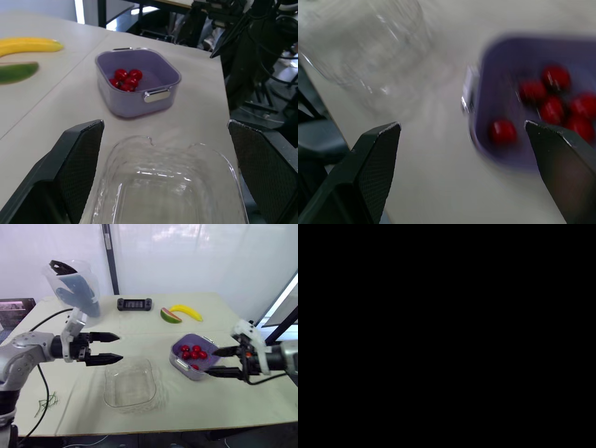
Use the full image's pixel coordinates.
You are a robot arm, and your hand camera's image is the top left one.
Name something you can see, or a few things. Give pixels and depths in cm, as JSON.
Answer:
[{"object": "purple colander", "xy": [132, 102], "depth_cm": 31.4}]

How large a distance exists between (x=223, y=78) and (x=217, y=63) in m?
0.088

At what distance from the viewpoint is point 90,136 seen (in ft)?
0.262

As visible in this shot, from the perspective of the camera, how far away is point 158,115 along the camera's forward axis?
0.374 m

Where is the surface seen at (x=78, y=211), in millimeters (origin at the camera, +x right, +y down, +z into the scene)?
(-27, 38, 67)

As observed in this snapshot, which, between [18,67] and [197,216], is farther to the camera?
[18,67]

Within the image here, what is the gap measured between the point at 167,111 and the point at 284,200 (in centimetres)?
32.7

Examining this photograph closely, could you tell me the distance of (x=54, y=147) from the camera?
65 mm

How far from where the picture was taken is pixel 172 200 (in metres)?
0.255

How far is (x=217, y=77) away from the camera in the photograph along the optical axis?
51.9 centimetres

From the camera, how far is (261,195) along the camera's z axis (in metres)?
0.072

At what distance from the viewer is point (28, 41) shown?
46.6 cm

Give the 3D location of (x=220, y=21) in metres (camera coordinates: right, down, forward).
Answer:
(0.141, -0.178, 0.365)

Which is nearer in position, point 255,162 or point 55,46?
point 255,162

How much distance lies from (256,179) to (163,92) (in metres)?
0.259

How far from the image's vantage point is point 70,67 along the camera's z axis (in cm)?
45.2

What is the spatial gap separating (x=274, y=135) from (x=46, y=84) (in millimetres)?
430

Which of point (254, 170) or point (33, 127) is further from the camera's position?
point (33, 127)
